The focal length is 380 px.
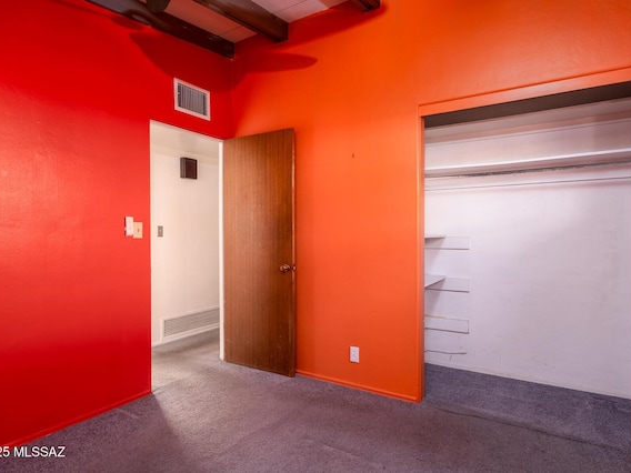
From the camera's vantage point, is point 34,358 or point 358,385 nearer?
point 34,358

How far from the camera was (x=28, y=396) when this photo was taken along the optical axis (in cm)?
237

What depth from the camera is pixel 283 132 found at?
3322 mm

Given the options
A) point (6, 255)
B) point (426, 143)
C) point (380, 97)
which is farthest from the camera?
point (426, 143)

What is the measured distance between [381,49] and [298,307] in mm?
2227

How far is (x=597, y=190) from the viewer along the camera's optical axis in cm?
295

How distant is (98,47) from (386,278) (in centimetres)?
268

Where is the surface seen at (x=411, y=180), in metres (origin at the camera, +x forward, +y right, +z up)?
(2.80, 0.71, 0.42)

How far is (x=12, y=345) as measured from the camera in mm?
2316

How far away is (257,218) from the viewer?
3.48 meters

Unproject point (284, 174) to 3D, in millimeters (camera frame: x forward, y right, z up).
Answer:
(3300, -263, 535)

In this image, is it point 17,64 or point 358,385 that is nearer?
point 17,64

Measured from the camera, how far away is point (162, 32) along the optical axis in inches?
125

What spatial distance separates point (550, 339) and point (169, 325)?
3.97 m

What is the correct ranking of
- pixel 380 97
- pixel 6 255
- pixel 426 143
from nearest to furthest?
pixel 6 255 → pixel 380 97 → pixel 426 143

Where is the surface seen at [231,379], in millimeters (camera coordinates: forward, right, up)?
(3294, -722, -1232)

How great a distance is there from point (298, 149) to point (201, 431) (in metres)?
2.30

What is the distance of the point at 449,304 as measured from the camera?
363 centimetres

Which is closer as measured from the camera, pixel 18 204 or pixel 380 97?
pixel 18 204

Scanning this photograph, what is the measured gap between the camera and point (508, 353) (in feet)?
10.9

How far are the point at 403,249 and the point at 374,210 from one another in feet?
1.25

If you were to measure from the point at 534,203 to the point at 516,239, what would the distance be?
338 millimetres

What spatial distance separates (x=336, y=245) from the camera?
3.17 m
